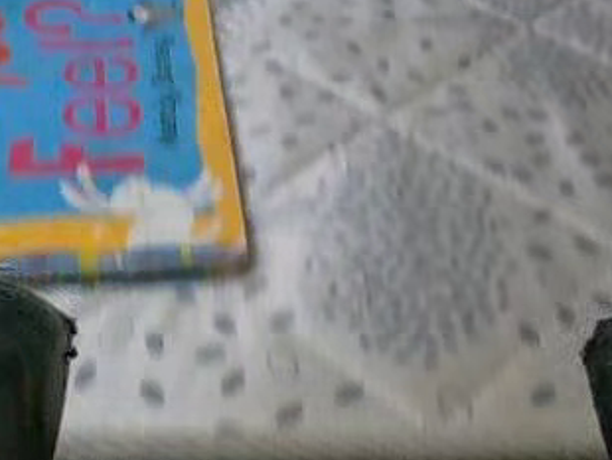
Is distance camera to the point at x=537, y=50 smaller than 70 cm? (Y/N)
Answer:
Y
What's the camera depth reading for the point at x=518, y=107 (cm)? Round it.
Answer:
33
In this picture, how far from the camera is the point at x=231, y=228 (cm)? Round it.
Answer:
26
